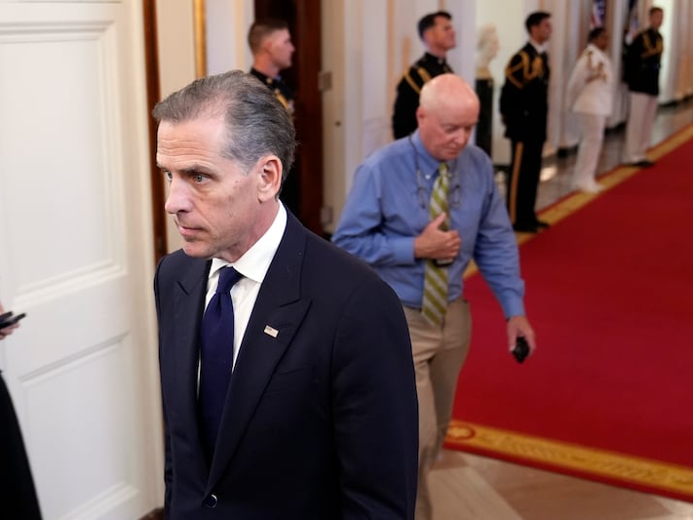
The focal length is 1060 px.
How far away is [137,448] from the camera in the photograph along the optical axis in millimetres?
4038

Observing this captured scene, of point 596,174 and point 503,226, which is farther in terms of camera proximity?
point 596,174

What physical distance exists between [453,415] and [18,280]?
2.71 meters

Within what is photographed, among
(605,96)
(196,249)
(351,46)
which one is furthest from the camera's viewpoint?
(605,96)

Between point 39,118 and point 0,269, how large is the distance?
50 centimetres

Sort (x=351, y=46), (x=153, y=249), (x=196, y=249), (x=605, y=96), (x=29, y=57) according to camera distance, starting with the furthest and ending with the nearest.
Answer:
(x=605, y=96), (x=351, y=46), (x=153, y=249), (x=29, y=57), (x=196, y=249)

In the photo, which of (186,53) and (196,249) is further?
(186,53)

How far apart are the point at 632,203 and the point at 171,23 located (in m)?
8.16

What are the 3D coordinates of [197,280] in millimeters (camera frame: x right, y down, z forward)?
(-296, 41, 2108)

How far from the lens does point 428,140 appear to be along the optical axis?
145 inches

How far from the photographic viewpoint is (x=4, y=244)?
330cm

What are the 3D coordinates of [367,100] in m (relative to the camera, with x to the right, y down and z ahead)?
(0.18, -1.31, 8.72)

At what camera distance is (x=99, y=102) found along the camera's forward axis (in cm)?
363

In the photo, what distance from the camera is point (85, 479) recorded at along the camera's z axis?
3806mm

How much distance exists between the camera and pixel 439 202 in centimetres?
372

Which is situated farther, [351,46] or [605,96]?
[605,96]

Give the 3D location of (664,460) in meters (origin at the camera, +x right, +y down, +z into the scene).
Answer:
(1.46, 0.92, 4.87)

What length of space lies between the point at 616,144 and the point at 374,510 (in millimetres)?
14529

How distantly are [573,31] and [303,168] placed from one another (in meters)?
7.60

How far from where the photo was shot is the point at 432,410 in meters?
3.75

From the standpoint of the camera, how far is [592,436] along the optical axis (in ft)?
16.9

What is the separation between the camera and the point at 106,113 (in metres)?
3.66

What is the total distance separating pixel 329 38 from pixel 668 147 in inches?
337
